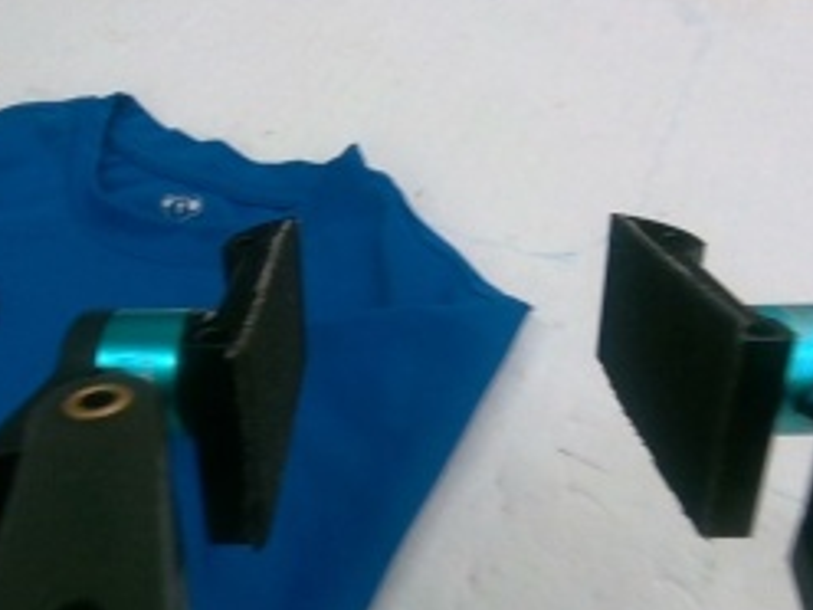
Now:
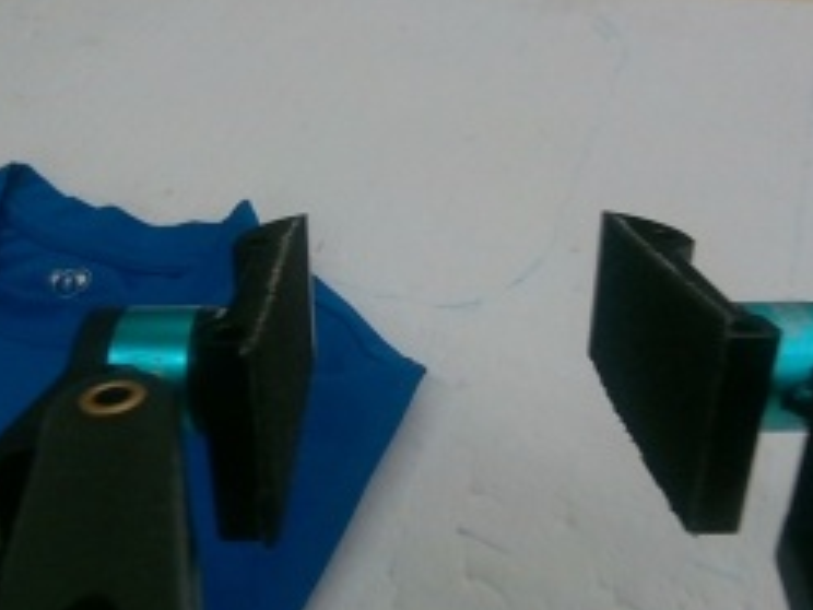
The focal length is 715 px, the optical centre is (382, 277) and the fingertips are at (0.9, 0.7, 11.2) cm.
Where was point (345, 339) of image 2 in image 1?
[452, 276]
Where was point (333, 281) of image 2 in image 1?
[434, 223]
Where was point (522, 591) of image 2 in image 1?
[619, 505]
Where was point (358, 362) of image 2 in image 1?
[465, 297]
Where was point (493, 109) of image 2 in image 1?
[581, 80]
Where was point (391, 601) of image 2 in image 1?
[500, 506]
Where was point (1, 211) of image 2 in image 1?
[107, 137]
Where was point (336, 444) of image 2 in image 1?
[447, 366]
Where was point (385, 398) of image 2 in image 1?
[491, 331]
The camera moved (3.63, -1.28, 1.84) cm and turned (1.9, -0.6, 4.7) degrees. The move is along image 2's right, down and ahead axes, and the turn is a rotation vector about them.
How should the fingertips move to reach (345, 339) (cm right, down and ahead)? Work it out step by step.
Match in image 1: (452, 276)
Lens distortion: small
With the camera's turn undone = (452, 276) rotated by (-1.9, 0.6, -4.7) degrees = (460, 294)
Shift in x = 460 − 345 = 115 px
Pixels from centre = 460 − 382 = 78 px
Depth = (focal length × move right − pixels from centre × move ahead) / shift = (715 × 3.63 − 78 × 1.84) / 115 = (2595.45 − 143.52) / 115 = 2451.93 / 115 = 21.3 cm
Right of the camera = (x − centre x) × depth / focal length = (345 − 382) × 21.3 / 715 = -1.1 cm
Down from the camera = (y − centre y) × depth / focal length = (339 − 277) × 21.3 / 715 = 1.8 cm
From the fingertips = (right, down, depth) − fingertips = (-1.1, 1.8, 21.3) − (0.9, 0.7, 11.2) = (-2.0, 1.1, 10.1) cm
If I closed now, would that point be between the fingertips? no
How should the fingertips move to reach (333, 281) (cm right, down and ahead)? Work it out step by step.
Match in image 1: (434, 223)
Lens distortion: small
With the camera's turn undone = (434, 223) rotated by (-1.9, 0.6, -4.7) degrees = (438, 242)
Shift in x = 438 − 333 = 105 px
Pixels from centre = 438 − 382 = 56 px
Depth = (focal length × move right − pixels from centre × move ahead) / shift = (715 × 3.63 − 56 × 1.84) / 105 = (2595.45 − 103.04) / 105 = 2492.41 / 105 = 23.7 cm
Right of the camera = (x − centre x) × depth / focal length = (333 − 382) × 23.7 / 715 = -1.6 cm
Down from the camera = (y − centre y) × depth / focal length = (281 − 277) × 23.7 / 715 = 0.1 cm
From the fingertips = (right, down, depth) − fingertips = (-1.6, 0.1, 23.7) − (0.9, 0.7, 11.2) = (-2.5, -0.6, 12.5) cm
If I closed now, would that point be between the fingertips? no
